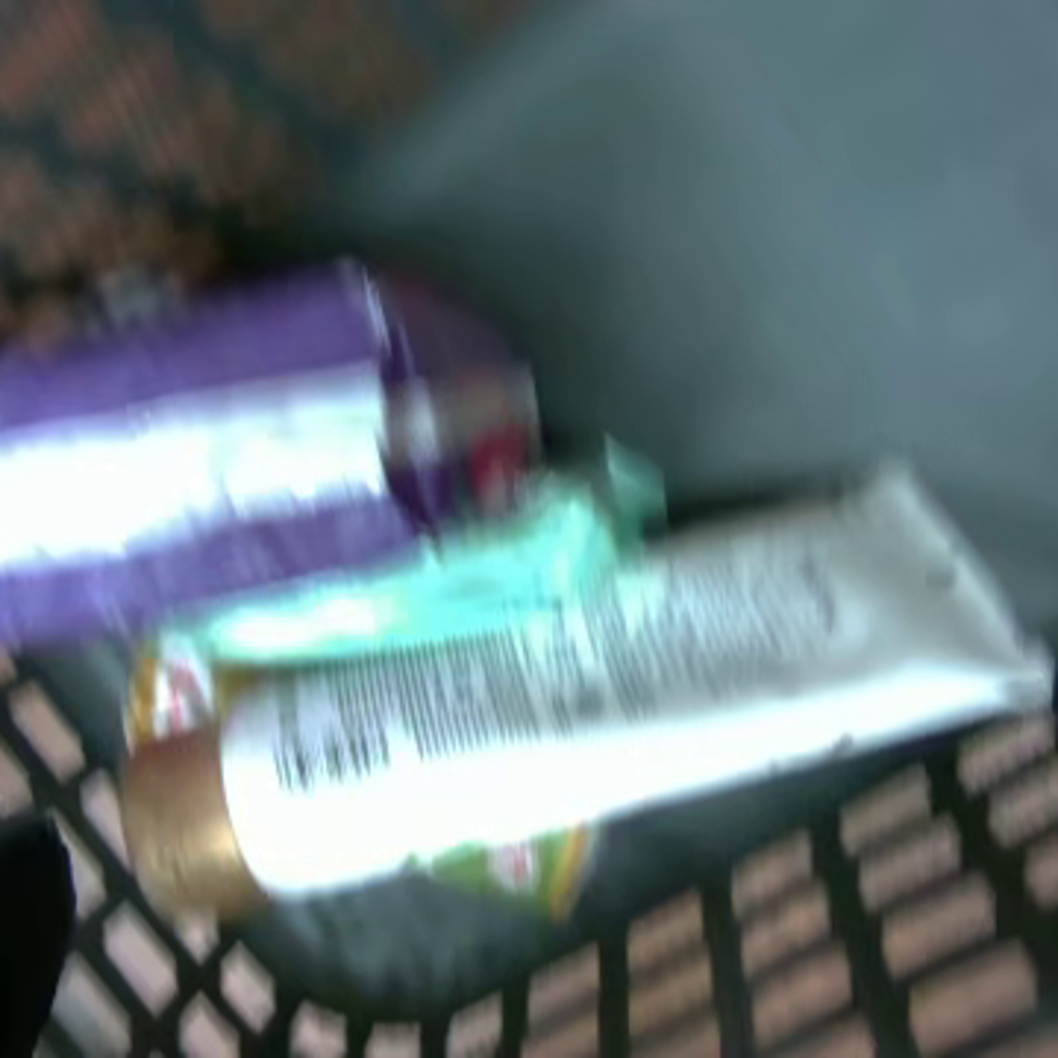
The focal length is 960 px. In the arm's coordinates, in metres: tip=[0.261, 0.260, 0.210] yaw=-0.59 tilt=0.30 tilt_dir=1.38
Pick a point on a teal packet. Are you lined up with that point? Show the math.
Teal packet: pixel (506, 568)
Spot straight below the gripper: (617, 573)
Error right in the picture ≈ -0.025 m
Error up in the picture ≈ 0.001 m
Picture right, in the arm's axes = (cos(yaw), sin(yaw)) = (cos(-0.59), sin(-0.59)) = (0.831, -0.556)
Picture up, in the arm's axes = (-sin(yaw), cos(yaw)) = (0.556, 0.831)
Move = error right × picture right + error up × picture up = -0.025 × (0.831, -0.556) + 0.001 × (0.556, 0.831) = (-0.020, 0.015) m
Target = tip + move = (0.261, 0.260) + (-0.020, 0.015) = (0.241, 0.275) m
Distance to move = √((-0.020)² + 0.015²) = 0.025 m
Lined up (within 0.02 m)? 0.025 ≥ 0.02, so no
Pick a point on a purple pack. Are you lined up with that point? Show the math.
Purple pack: pixel (239, 445)
Spot straight below the gripper: (617, 573)
Error right in the picture ≈ -0.062 m
Error up in the picture ≈ 0.035 m
Picture right, in the arm's axes = (cos(yaw), sin(yaw)) = (cos(-0.59), sin(-0.59)) = (0.831, -0.556)
Picture up, in the arm's axes = (-sin(yaw), cos(yaw)) = (0.556, 0.831)
Move = error right × picture right + error up × picture up = -0.062 × (0.831, -0.556) + 0.035 × (0.556, 0.831) = (-0.032, 0.064) m
Target = tip + move = (0.261, 0.260) + (-0.032, 0.064) = (0.229, 0.324) m
Distance to move = √((-0.032)² + 0.064²) = 0.072 m
Lined up (within 0.02 m)? 0.072 ≥ 0.02, so no
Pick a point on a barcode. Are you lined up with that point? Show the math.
Barcode: pixel (324, 759)
Spot straight below the gripper: (617, 573)
Error right in the picture ≈ -0.065 m
Error up in the picture ≈ -0.041 m
Picture right, in the arm's axes = (cos(yaw), sin(yaw)) = (cos(-0.59), sin(-0.59)) = (0.831, -0.556)
Picture up, in the arm's axes = (-sin(yaw), cos(yaw)) = (0.556, 0.831)
Move = error right × picture right + error up × picture up = -0.065 × (0.831, -0.556) + (-0.041) × (0.556, 0.831) = (-0.077, 0.002) m
Target = tip + move = (0.261, 0.260) + (-0.077, 0.002) = (0.184, 0.262) m
Distance to move = √((-0.077)² + 0.002²) = 0.077 m
Lined up (within 0.02 m)? 0.077 ≥ 0.02, so no
